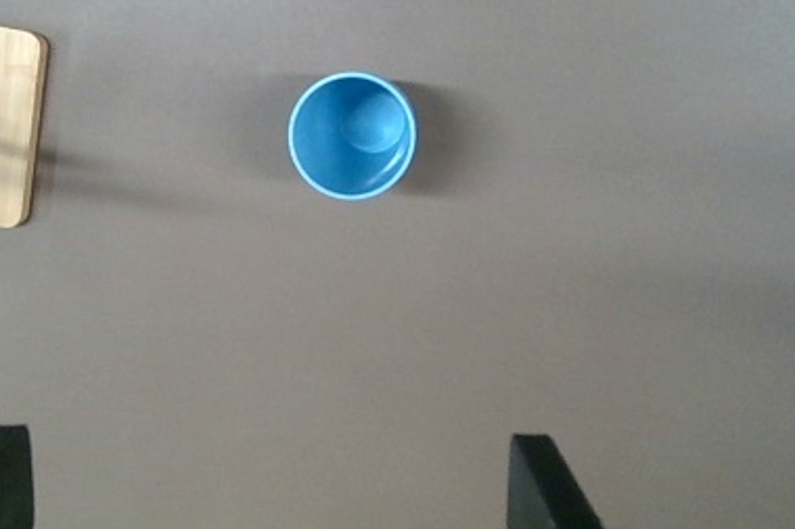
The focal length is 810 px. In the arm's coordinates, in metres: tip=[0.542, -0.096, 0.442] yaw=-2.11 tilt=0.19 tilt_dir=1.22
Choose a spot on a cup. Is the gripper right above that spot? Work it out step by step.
Cup: at (350, 126)
Spot straight below the gripper: (419, 180)
Offset right in the picture ≈ -0.050 m
Offset up in the picture ≈ 0.041 m
Picture right, in the arm's axes = (cos(yaw), sin(yaw)) = (cos(-2.11), sin(-2.11)) = (-0.513, -0.858)
Picture up, in the arm's axes = (-sin(yaw), cos(yaw)) = (0.858, -0.513)
Move = offset right × picture right + offset up × picture up = -0.050 × (-0.513, -0.858) + 0.041 × (0.858, -0.513) = (0.061, 0.022) m
Goal = tip + move = (0.542, -0.096) + (0.061, 0.022) = (0.603, -0.074) m
Length of the move = √(0.061² + 0.022²) = 0.065 m
Lined up (within 0.02 m)? 0.065 ≥ 0.02, so no
